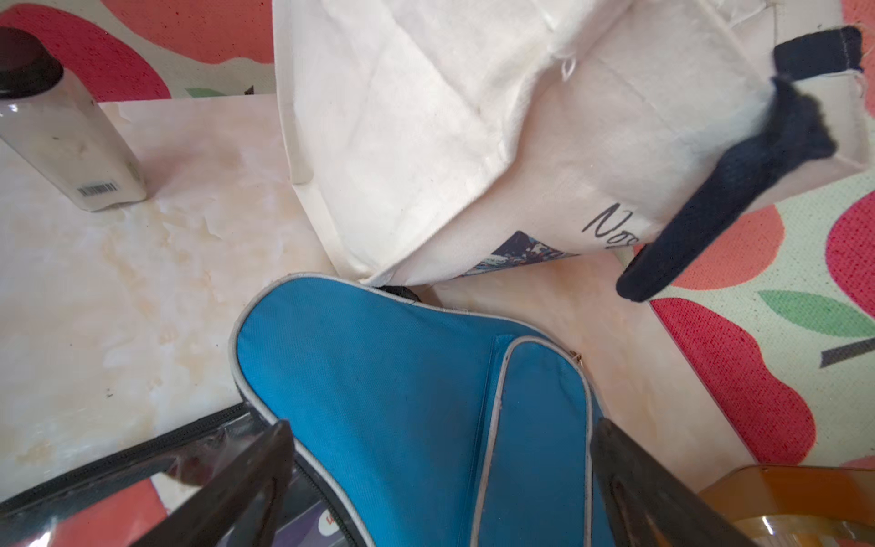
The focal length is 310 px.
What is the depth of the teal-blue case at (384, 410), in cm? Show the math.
Actual size ≈ 23.2 cm
Opposite edges: (253, 410), (598, 410)
Size in the image = 598 − 253 = 345 px
Distance = focal length × actual size ÷ size in the image = 310 × 23.2 ÷ 345 = 20.8 cm
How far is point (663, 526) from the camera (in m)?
0.07
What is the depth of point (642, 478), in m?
0.07
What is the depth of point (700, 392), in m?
0.33
